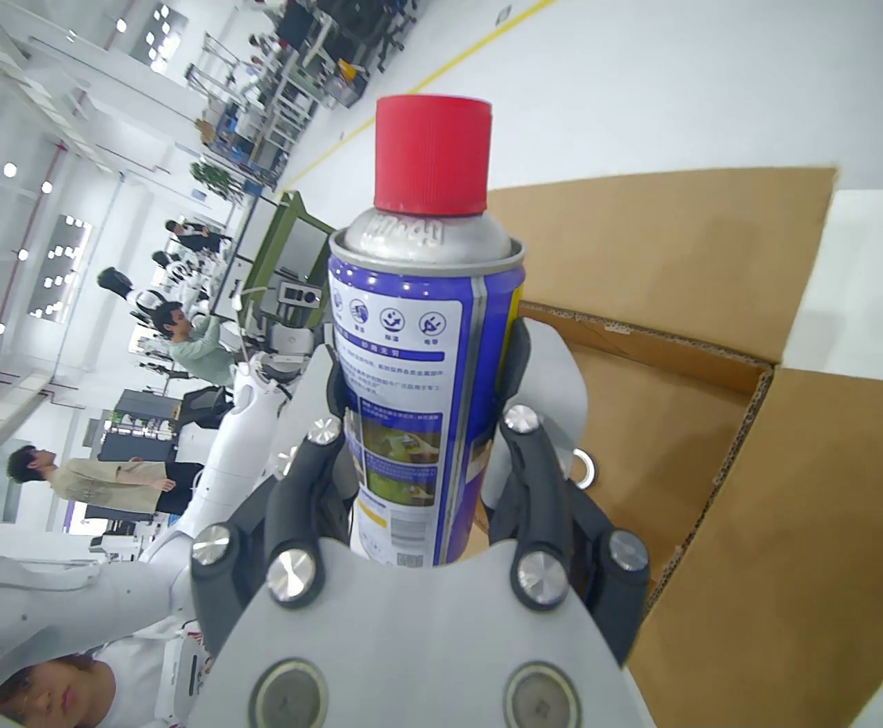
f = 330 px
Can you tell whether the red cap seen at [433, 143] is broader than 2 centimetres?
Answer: yes
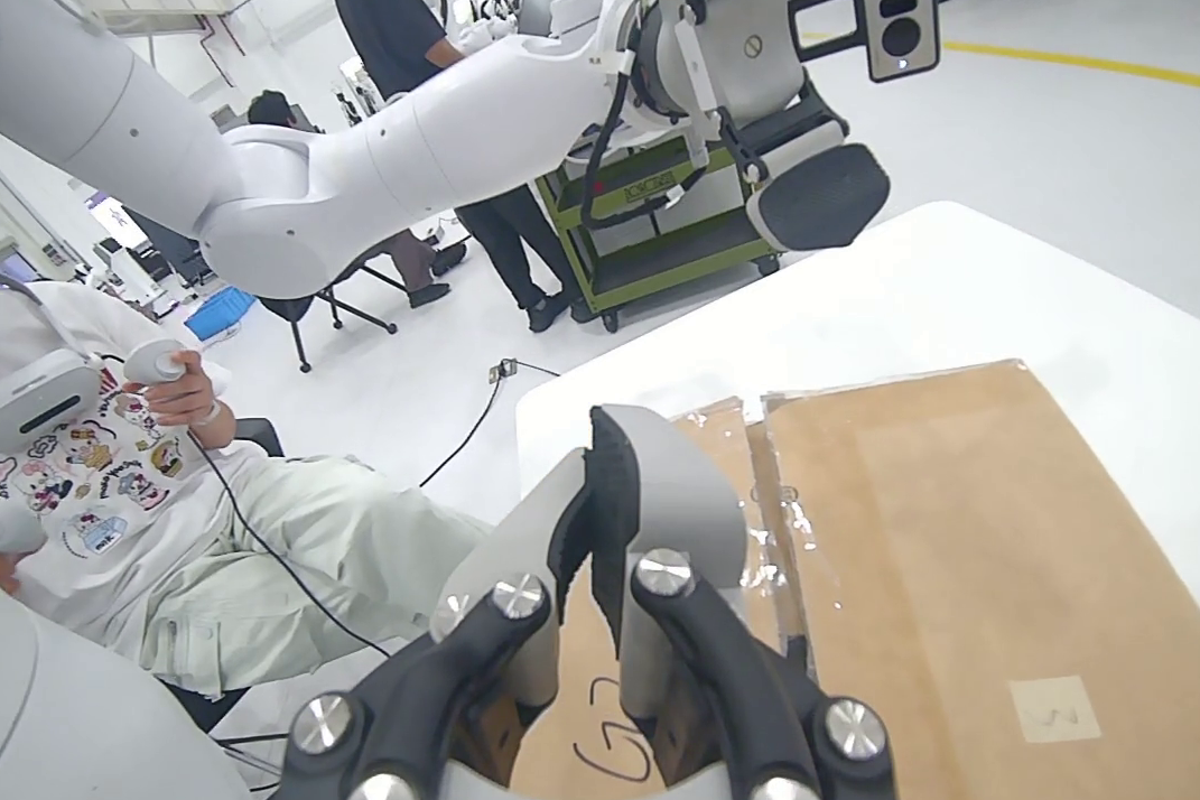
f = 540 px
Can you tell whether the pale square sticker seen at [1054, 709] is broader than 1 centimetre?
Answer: yes
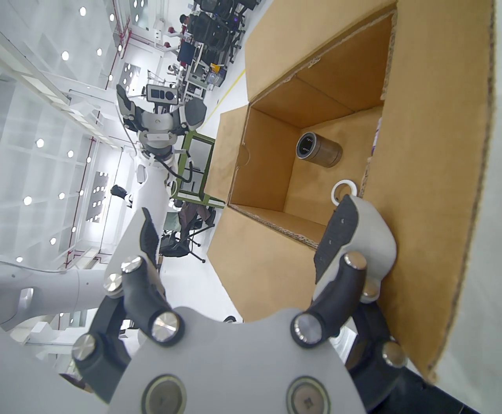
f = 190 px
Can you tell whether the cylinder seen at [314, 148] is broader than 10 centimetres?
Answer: no
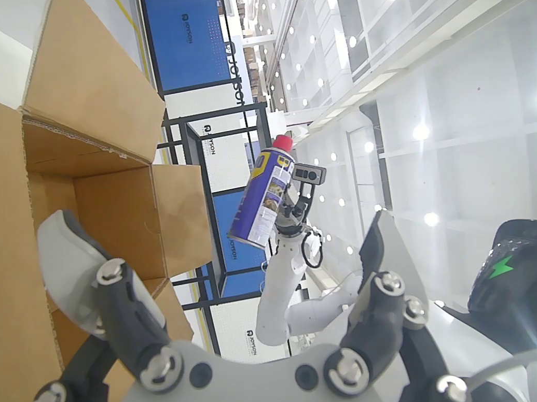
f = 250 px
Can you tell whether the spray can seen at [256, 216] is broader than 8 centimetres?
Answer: no
